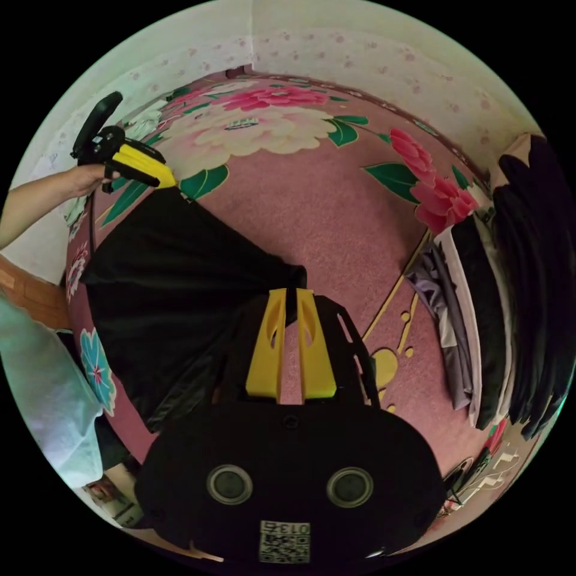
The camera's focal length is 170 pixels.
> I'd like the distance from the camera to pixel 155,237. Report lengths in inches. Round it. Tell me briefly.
About 10 inches.
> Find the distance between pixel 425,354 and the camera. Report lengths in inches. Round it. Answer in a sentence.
It's about 9 inches away.
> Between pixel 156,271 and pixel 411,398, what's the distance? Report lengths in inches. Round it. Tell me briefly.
Roughly 20 inches in a straight line.
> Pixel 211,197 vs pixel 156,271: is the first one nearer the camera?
nope
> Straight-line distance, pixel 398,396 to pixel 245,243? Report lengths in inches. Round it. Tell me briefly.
~14 inches
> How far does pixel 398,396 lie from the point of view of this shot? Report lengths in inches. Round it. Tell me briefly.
Depth: 8 inches.
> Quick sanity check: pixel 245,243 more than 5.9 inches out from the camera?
yep
